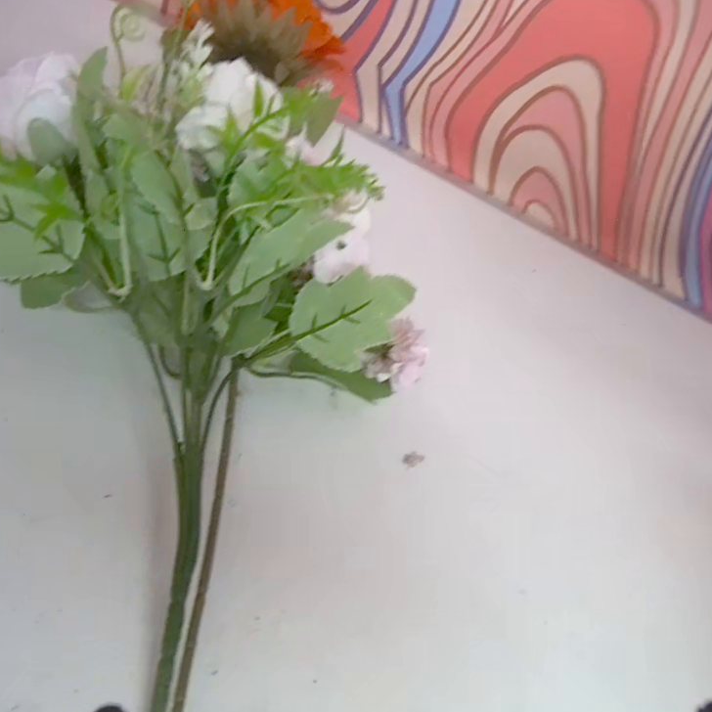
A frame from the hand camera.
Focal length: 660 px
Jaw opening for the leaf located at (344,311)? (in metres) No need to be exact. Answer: 0.05 m
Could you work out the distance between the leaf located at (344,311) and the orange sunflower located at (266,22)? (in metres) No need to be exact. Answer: 0.18 m
